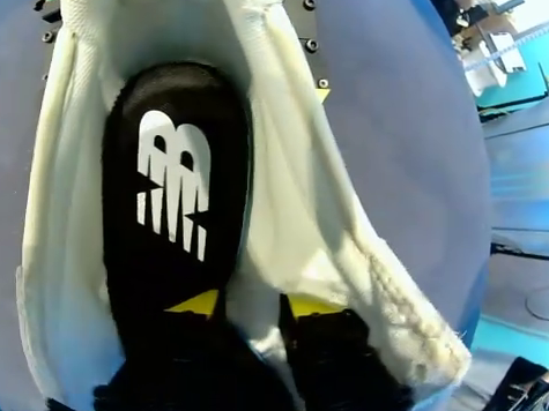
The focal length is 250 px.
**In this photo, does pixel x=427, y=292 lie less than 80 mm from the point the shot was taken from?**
no

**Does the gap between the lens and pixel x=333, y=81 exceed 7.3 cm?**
yes

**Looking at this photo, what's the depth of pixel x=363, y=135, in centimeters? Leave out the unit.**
15.8

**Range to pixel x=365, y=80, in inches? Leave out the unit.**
6.3

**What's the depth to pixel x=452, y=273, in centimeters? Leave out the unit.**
19.1

